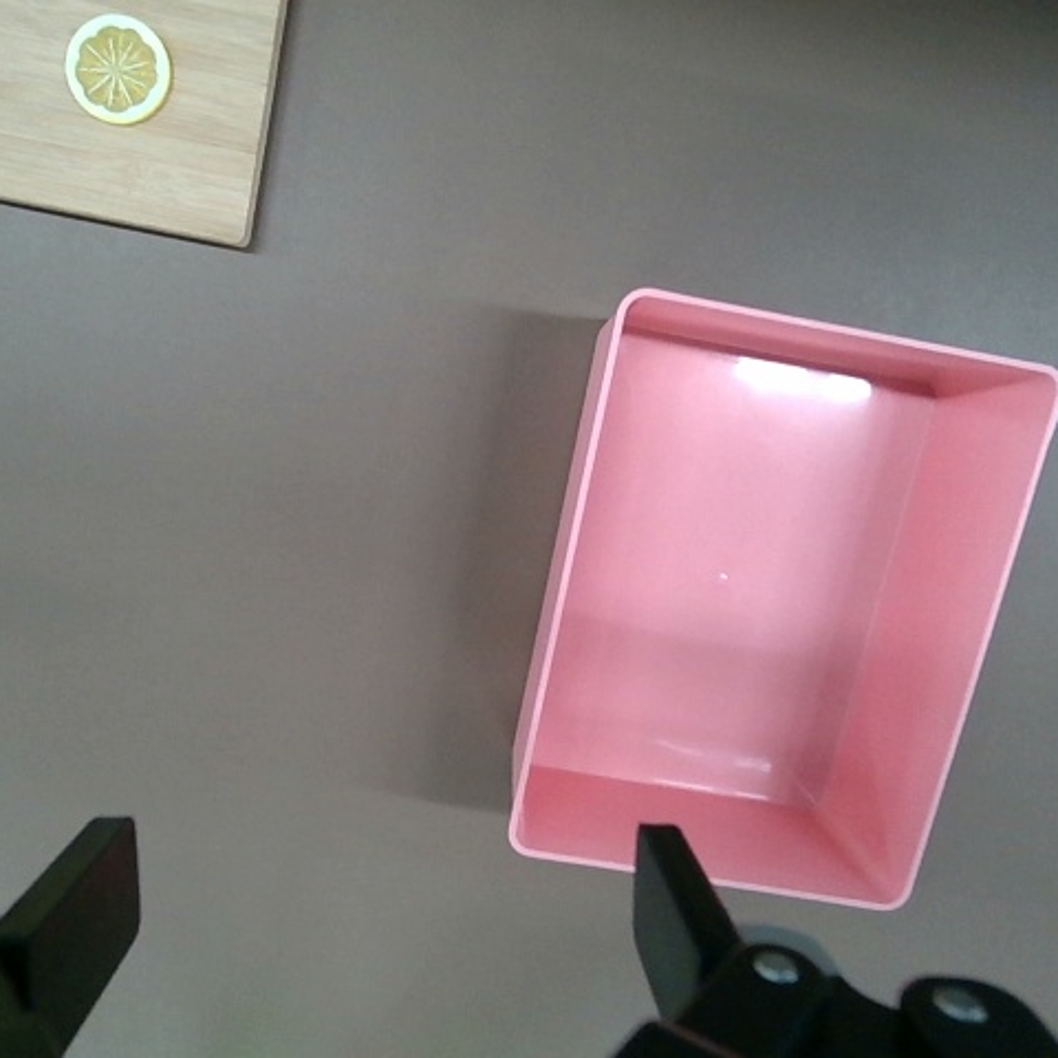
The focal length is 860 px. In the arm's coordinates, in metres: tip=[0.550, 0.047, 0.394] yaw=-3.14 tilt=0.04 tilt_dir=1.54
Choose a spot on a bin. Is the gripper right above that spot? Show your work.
Bin: at (556, 618)
Going straight down, the gripper lands at: (428, 528)
Error right in the image ≈ 0.070 m
Error up in the image ≈ -0.035 m
Image right, in the arm's axes = (cos(yaw), sin(yaw)) = (cos(-3.14), sin(-3.14)) = (-1.000, -0.002)
Image up, in the arm's axes = (-sin(yaw), cos(yaw)) = (0.002, -1.000)
Move = error right * image right + error up * image up = 0.070 * (-1.000, -0.002) + (-0.035) * (0.002, -1.000) = (-0.070, 0.035) m
New position = tip + move = (0.550, 0.047) + (-0.070, 0.035) = (0.480, 0.082) m
Distance to move = sqrt((-0.070)^2 + 0.035^2) = 0.078 m
Lined up (within 0.02 m)? 0.078 >= 0.02, so no
